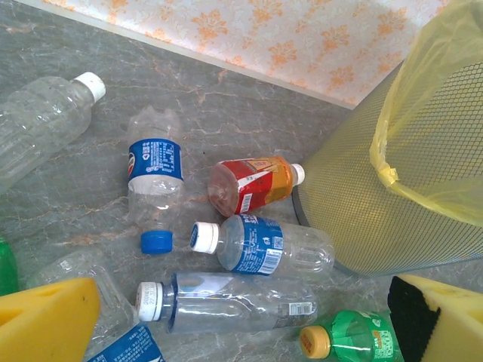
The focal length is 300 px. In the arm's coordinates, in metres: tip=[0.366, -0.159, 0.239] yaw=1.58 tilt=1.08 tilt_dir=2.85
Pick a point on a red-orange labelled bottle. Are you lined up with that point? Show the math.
Red-orange labelled bottle: pixel (253, 185)
Where the gripper would land, going straight down: (136, 333)
Error right in the picture ≈ 0.099 m
Error up in the picture ≈ 0.151 m
Picture right, in the arm's axes = (cos(yaw), sin(yaw)) = (cos(1.58), sin(1.58)) = (-0.009, 1.000)
Picture up, in the arm's axes = (-sin(yaw), cos(yaw)) = (-1.000, -0.009)
Move = error right · picture right + error up · picture up = 0.099 · (-0.009, 1.000) + 0.151 · (-1.000, -0.009) = (-0.152, 0.098) m
New position = tip + move = (0.366, -0.159) + (-0.152, 0.098) = (0.214, -0.061) m
Length of the move = √((-0.152)² + 0.098²) = 0.181 m
Lined up (within 0.02 m)? 0.181 ≥ 0.02, so no
